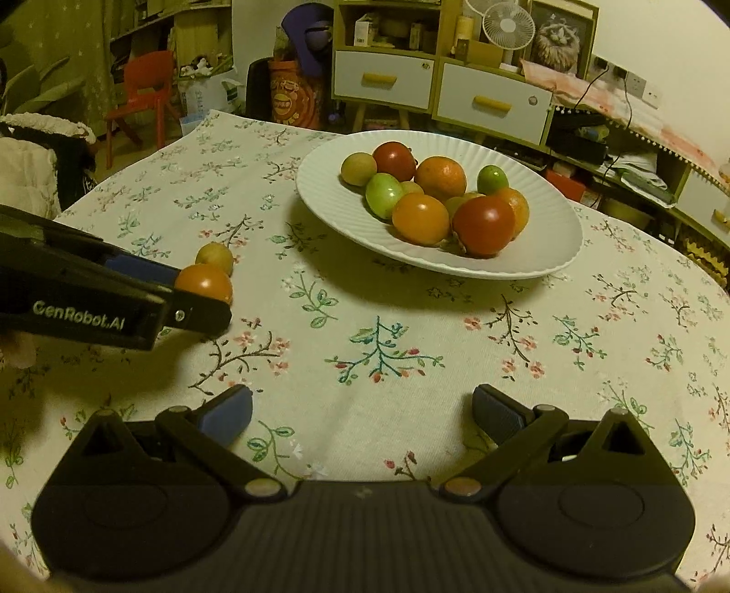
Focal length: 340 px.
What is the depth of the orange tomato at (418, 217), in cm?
20.7
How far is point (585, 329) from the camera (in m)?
0.186
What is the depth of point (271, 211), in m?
0.255
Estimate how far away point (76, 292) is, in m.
0.077
